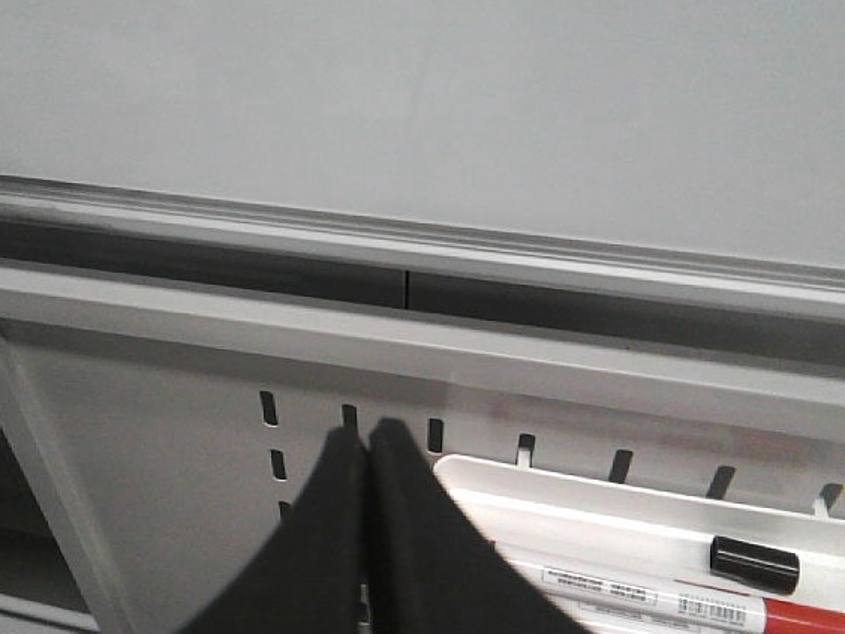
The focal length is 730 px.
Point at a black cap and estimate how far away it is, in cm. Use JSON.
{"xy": [754, 562], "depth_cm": 31.6}
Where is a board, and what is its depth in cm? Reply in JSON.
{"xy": [382, 72], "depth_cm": 24.3}
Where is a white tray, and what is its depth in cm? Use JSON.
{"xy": [562, 499], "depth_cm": 34.6}
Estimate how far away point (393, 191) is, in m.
0.271
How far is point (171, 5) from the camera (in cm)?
24.5
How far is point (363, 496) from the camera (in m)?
0.091
